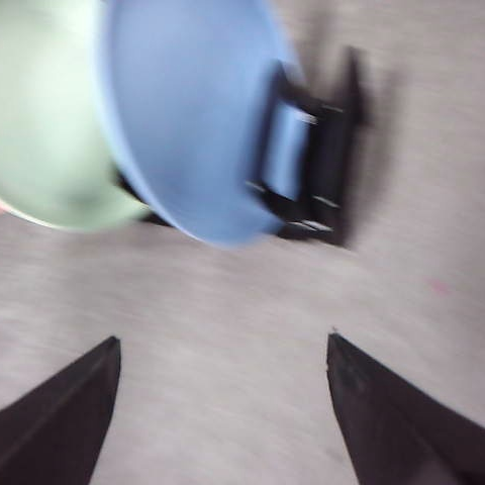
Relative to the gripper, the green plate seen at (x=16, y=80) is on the left.
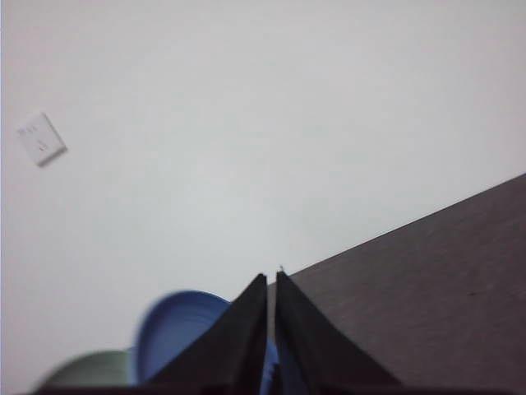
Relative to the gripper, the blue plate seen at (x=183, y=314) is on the left.
